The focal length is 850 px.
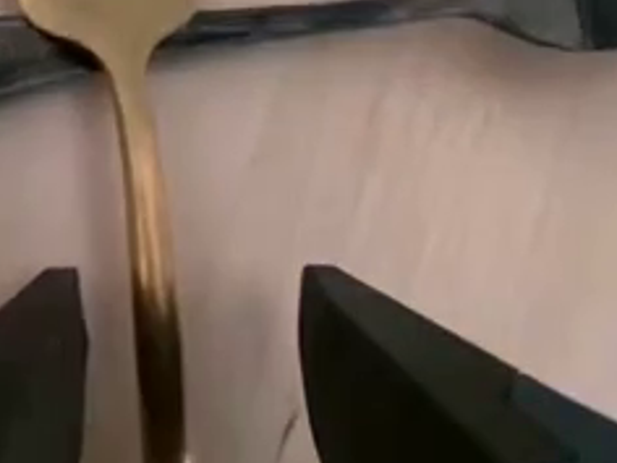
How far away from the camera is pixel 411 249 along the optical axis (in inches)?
5.24

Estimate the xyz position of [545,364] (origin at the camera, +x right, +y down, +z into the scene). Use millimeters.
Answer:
(34, 20, 143)

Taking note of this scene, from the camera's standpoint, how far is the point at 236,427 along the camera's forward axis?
11.7 cm

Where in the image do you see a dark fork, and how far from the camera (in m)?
(176, 43), 0.116 m

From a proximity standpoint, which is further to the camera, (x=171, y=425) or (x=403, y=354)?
(x=171, y=425)

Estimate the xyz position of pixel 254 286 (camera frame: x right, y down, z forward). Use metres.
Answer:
(-0.008, 0.008, 0.120)

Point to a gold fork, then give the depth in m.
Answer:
(126,105), 0.109 m

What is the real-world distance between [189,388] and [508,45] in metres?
0.076

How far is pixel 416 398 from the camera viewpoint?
0.256ft

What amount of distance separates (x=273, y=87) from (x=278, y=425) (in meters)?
0.047

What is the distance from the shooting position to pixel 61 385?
89 mm

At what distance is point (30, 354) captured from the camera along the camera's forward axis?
0.076 m

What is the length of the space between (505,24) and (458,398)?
0.078 m

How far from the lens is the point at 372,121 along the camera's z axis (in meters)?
0.132

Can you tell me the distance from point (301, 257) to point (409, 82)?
33 mm

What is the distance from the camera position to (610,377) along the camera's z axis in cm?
14.9

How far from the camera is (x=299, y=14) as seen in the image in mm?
125

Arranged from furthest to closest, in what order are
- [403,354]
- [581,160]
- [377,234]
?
[581,160] > [377,234] > [403,354]

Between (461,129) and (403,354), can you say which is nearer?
(403,354)
